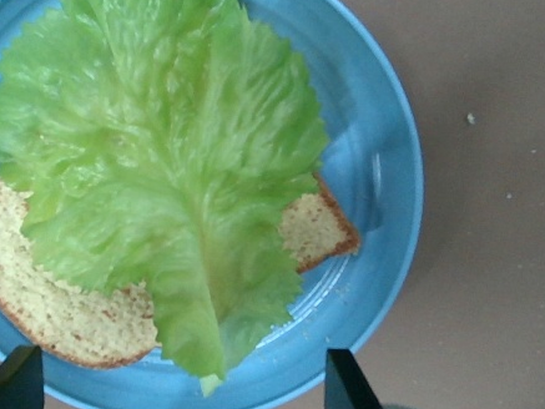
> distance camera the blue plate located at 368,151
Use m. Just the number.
0.191
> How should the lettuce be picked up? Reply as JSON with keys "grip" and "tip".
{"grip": "gentle pinch", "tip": "Grasp only the leaf and lift slowly so it doesn't tear or drag the bread."}
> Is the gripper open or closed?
The gripper is open.
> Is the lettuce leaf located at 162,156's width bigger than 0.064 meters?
yes
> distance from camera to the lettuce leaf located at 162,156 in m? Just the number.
0.165
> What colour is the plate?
The plate is blue.
